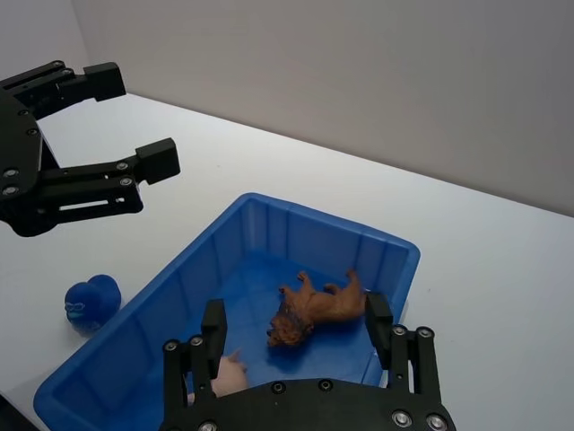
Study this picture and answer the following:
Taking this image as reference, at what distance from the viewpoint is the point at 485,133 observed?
0.462 metres

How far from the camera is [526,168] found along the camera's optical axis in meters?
0.458

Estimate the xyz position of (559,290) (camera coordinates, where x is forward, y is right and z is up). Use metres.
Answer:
(0.359, 0.280, -0.076)

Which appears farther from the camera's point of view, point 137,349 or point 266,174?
point 266,174

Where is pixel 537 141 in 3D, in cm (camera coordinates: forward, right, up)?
(43.6, 31.4, 9.3)

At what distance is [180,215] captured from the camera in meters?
0.445

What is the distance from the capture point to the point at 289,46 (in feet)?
1.766

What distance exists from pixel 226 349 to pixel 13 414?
0.536 feet

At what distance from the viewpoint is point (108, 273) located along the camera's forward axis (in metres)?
0.370

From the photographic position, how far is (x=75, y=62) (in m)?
0.769

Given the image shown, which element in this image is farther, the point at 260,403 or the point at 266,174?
the point at 266,174

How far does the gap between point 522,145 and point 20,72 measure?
879mm

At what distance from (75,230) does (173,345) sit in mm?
346

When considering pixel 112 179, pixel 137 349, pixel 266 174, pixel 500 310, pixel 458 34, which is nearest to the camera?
pixel 112 179

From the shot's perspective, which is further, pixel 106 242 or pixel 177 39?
pixel 177 39

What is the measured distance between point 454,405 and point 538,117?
13.90 inches

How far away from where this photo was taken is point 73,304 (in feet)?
0.961

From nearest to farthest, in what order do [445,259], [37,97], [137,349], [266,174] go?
1. [37,97]
2. [137,349]
3. [445,259]
4. [266,174]

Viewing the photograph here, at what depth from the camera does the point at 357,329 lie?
0.313m

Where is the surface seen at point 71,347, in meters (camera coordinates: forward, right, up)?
(0.305, -0.187, -0.115)

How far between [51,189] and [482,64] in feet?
1.536

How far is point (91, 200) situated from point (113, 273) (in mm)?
251

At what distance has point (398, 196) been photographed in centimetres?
48.5
